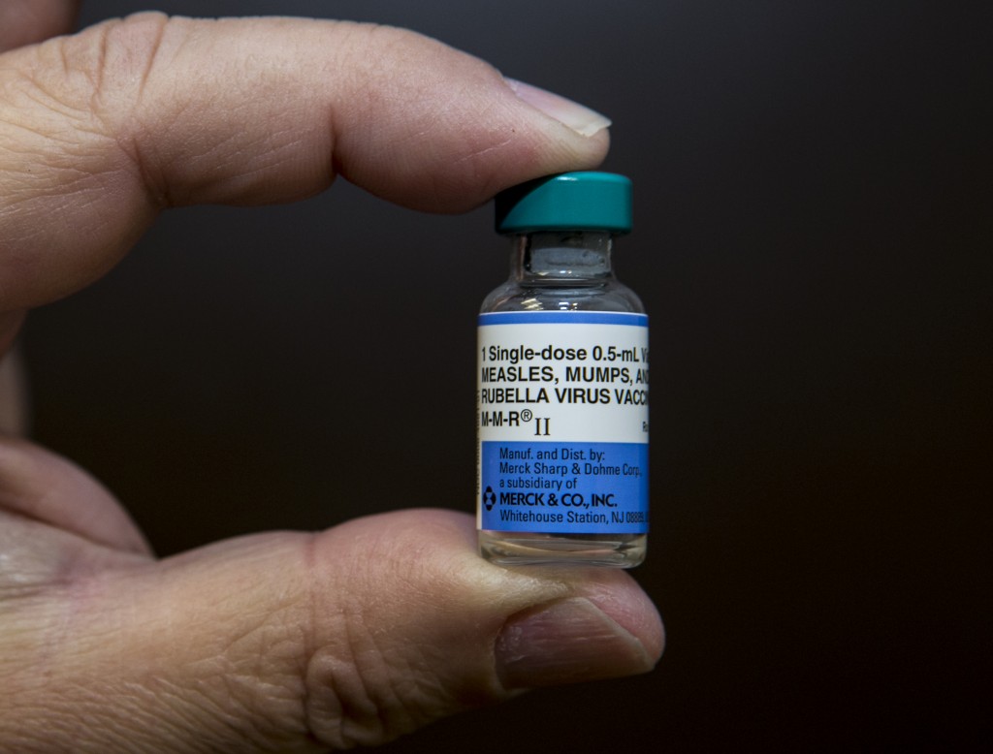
<question>Along its longest axis, how long is the teal vial cap at (567, 204)?</question>
<answer>0.013 metres.</answer>
<question>Please estimate the real-world length of the vaccine vial at (563, 383), taking its longest visible dimension.</question>
<answer>0.038 metres.</answer>
<question>Estimate how far from the lens the vaccine vial at (563, 383) is.</question>
<answer>0.164 metres.</answer>
<question>Is the vaccine vial at (563, 383)'s width bigger than 0.04 metres? Write 1 for yes and 0 for no.</question>
<answer>0</answer>
